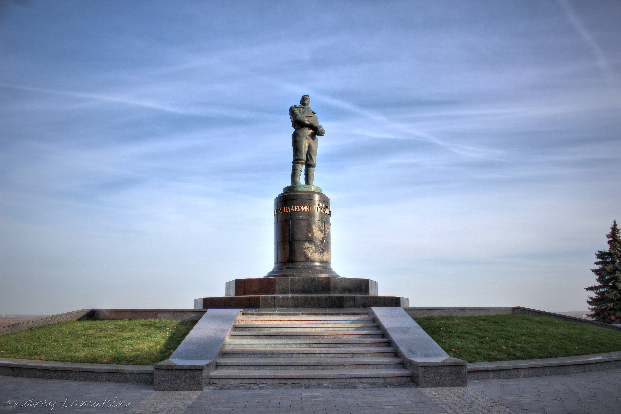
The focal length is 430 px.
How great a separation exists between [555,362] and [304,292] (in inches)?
285

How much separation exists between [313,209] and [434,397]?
30.4 ft

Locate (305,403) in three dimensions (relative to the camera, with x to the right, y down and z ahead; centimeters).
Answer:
(-8, 294, 640)

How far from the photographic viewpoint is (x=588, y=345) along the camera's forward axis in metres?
10.3

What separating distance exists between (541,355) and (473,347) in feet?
4.65

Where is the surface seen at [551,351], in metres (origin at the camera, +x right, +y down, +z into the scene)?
(5.36, 3.20, 9.52)

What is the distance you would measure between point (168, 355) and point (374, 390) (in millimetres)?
4346

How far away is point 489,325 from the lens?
1109 centimetres

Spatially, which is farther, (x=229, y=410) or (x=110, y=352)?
(x=110, y=352)

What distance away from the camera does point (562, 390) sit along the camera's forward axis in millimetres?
7156

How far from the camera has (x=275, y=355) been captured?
879 cm

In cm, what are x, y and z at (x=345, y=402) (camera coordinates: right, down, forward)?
(53, 296, 649)

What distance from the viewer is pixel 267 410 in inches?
239

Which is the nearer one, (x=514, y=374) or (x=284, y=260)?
(x=514, y=374)

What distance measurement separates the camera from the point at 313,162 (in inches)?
647

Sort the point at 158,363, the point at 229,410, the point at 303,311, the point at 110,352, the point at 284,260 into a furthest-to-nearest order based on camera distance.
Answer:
the point at 284,260 > the point at 303,311 > the point at 110,352 > the point at 158,363 > the point at 229,410

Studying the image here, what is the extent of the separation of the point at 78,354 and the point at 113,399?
2951 mm

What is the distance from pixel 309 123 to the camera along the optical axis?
632 inches

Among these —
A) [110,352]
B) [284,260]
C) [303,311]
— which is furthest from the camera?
[284,260]

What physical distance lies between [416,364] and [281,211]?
29.1 feet

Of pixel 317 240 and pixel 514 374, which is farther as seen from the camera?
pixel 317 240

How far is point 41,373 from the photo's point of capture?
8.36 meters

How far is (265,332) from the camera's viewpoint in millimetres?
9703
